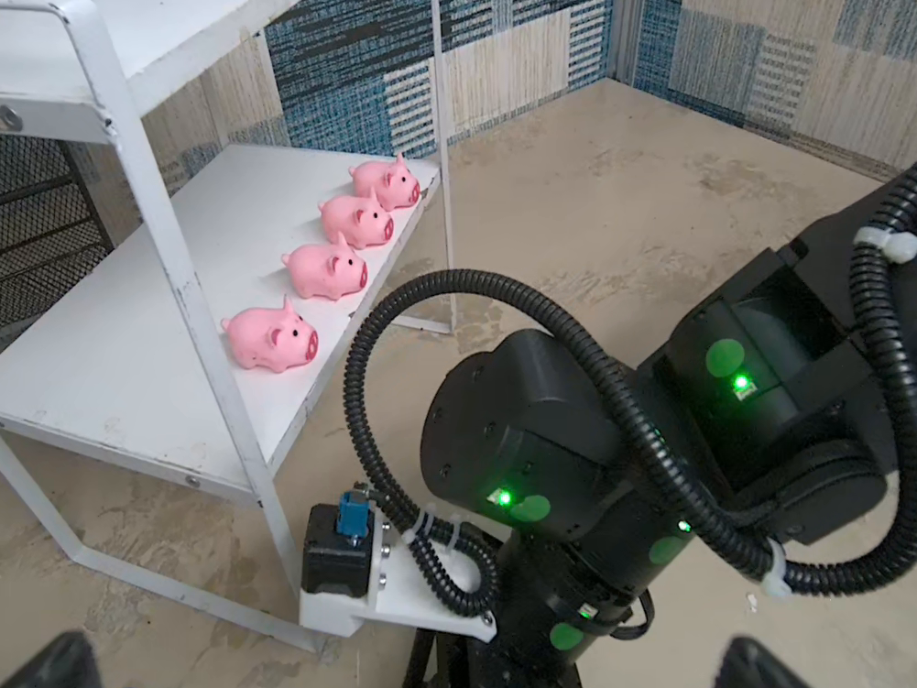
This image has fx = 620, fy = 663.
Prompt: What lateral direction in this image must the shiny pink plastic pig at [331, 272] travel to become aligned with the gripper?
Response: right

Prompt: is the robot's hand on the left or right of the glossy pink pig at [354, 214] in this shot?
Response: right

